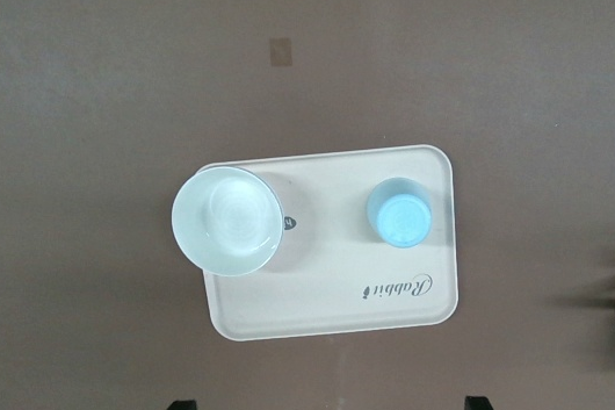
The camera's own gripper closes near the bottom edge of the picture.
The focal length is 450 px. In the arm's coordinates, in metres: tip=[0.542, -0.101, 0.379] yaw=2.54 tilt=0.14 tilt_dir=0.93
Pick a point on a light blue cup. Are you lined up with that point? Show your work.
Light blue cup: at (398, 205)
Where the gripper would land: (354, 217)
Gap right in the picture ≈ 0.046 m
Gap up in the picture ≈ 0.027 m
Picture right, in the arm's axes = (cos(yaw), sin(yaw)) = (cos(2.54), sin(2.54)) = (-0.824, 0.566)
Picture up, in the arm's axes = (-sin(yaw), cos(yaw)) = (-0.566, -0.824)
Move = gap right × picture right + gap up × picture up = 0.046 × (-0.824, 0.566) + 0.027 × (-0.566, -0.824) = (-0.053, 0.004) m
Target = tip + move = (0.542, -0.101) + (-0.053, 0.004) = (0.489, -0.097) m
Length of the move = √((-0.053)² + 0.004²) = 0.053 m
Lined up (within 0.02 m)? 0.053 ≥ 0.02, so no
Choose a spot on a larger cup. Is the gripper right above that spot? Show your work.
Larger cup: at (228, 214)
Where the gripper would land: (354, 217)
Gap right in the picture ≈ -0.146 m
Gap up in the picture ≈ 0.010 m
Picture right, in the arm's axes = (cos(yaw), sin(yaw)) = (cos(2.54), sin(2.54)) = (-0.824, 0.566)
Picture up, in the arm's axes = (-sin(yaw), cos(yaw)) = (-0.566, -0.824)
Move = gap right × picture right + gap up × picture up = -0.146 × (-0.824, 0.566) + 0.010 × (-0.566, -0.824) = (0.115, -0.091) m
Target = tip + move = (0.542, -0.101) + (0.115, -0.091) = (0.657, -0.192) m
Length of the move = √(0.115² + (-0.091)²) = 0.147 m
Lined up (within 0.02 m)? 0.147 ≥ 0.02, so no
